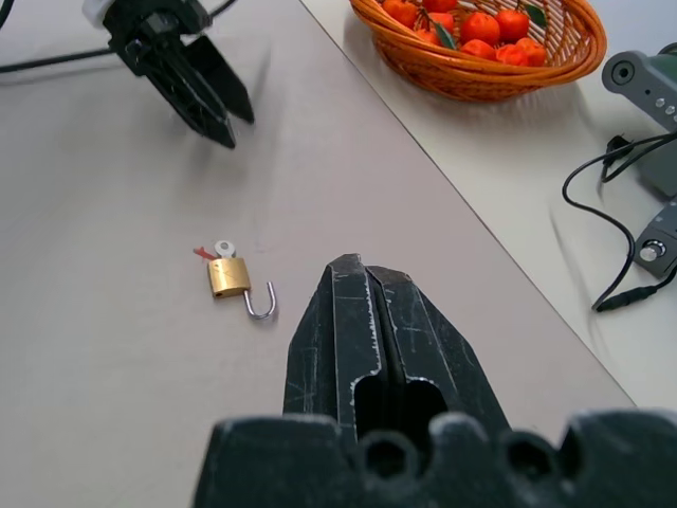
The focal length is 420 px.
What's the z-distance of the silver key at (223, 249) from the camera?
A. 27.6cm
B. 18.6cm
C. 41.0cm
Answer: A
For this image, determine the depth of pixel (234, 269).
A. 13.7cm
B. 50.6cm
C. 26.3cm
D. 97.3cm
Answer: C
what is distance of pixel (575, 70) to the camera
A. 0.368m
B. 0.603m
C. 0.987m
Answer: A
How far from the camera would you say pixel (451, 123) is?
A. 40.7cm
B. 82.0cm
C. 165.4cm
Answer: A
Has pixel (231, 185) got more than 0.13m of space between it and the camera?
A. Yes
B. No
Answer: A
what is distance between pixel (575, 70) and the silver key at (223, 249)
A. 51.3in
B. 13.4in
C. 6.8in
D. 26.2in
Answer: B
